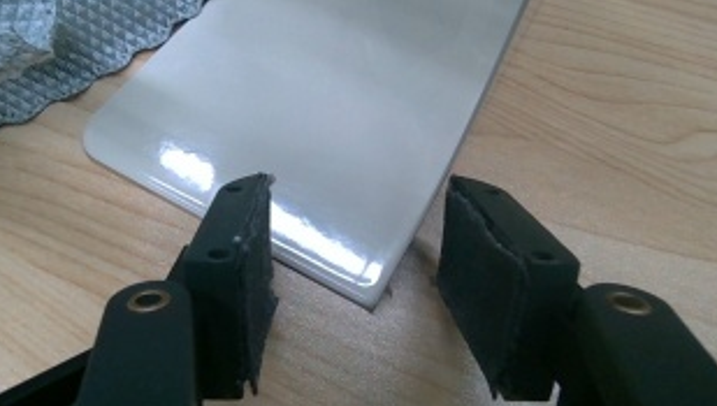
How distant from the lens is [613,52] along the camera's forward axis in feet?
0.499

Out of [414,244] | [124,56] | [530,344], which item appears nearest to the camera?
[530,344]

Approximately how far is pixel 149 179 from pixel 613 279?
10.8 centimetres

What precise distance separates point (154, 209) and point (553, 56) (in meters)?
0.117

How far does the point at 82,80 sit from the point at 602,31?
15.1cm

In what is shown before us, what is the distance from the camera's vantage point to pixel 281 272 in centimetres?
10.9

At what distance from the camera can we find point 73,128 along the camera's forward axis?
0.406ft

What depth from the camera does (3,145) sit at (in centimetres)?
12.0

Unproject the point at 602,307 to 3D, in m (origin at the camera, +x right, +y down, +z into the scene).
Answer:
(0.029, 0.013, 0.064)

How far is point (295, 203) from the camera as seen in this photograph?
11.7 cm

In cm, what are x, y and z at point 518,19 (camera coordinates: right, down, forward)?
(4.8, -5.5, 15.5)

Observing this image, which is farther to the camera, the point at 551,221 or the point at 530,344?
the point at 551,221

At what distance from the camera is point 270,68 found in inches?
5.42

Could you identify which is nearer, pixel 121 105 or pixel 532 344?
pixel 532 344

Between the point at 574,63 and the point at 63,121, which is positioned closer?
the point at 63,121

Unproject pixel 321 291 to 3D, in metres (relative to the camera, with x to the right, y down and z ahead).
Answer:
(-0.008, 0.019, 0.108)

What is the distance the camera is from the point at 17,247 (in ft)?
0.349

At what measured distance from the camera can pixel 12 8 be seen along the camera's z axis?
0.122 metres

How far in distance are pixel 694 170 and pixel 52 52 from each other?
6.62 inches

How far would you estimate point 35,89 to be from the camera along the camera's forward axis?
0.416 ft

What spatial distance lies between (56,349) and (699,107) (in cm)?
16.9

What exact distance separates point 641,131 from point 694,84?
0.026 metres

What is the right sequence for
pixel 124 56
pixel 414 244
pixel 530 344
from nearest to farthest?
pixel 530 344 → pixel 414 244 → pixel 124 56
